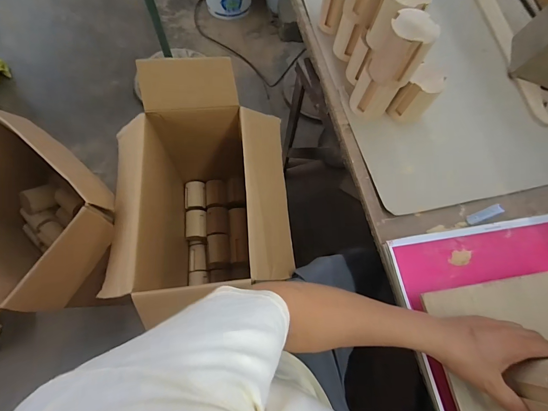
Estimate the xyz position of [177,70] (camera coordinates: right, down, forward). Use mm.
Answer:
(-225, -314, 684)

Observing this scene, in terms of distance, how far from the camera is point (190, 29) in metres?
1.603

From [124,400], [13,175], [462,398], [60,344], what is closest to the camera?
[124,400]

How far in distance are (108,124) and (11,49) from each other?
664 millimetres

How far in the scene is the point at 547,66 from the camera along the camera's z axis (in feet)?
2.102

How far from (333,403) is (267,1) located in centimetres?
180.1

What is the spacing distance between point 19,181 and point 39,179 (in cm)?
5.1

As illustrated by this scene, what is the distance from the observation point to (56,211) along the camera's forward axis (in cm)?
103.6

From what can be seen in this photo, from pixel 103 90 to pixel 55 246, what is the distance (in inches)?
43.65

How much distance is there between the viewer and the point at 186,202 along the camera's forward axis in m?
1.134

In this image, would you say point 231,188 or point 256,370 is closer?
point 256,370

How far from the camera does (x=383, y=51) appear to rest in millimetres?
510

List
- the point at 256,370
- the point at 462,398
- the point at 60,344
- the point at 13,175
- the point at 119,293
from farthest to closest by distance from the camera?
the point at 60,344 > the point at 13,175 > the point at 119,293 > the point at 462,398 > the point at 256,370

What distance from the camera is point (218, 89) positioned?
0.735 m

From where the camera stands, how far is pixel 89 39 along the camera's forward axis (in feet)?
5.008

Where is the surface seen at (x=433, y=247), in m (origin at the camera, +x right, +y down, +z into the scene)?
(0.297, 0.078, 0.566)

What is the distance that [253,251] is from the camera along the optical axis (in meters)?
0.664

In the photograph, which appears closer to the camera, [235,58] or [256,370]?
[256,370]

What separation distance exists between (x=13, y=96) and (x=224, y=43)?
1.066 metres

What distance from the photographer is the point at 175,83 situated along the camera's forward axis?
0.709 meters

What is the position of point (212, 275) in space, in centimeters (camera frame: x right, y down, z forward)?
(-23.2, 26.1, 111.8)

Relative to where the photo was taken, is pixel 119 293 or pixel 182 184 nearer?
pixel 119 293

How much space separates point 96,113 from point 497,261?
1.624 metres
